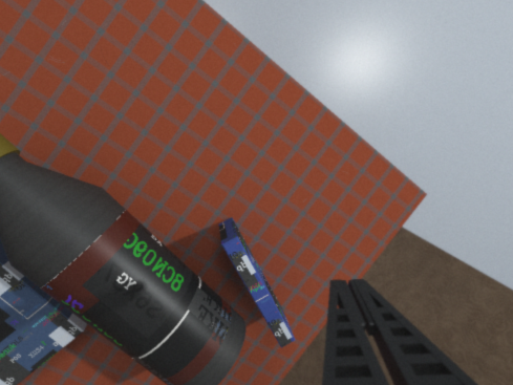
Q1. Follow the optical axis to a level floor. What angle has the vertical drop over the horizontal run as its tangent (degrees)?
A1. 74°

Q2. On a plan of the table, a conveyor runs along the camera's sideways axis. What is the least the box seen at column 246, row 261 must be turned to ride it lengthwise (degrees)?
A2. 64°

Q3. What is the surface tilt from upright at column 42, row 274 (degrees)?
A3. 68°

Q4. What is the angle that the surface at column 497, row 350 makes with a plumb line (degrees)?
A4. 0°

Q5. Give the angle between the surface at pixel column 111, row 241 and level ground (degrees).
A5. 46°

